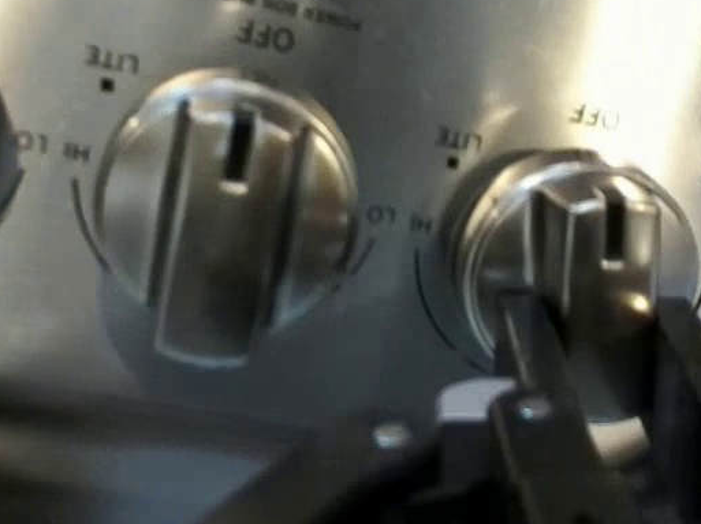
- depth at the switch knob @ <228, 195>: 0.139 m
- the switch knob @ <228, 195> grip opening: 0.041 m
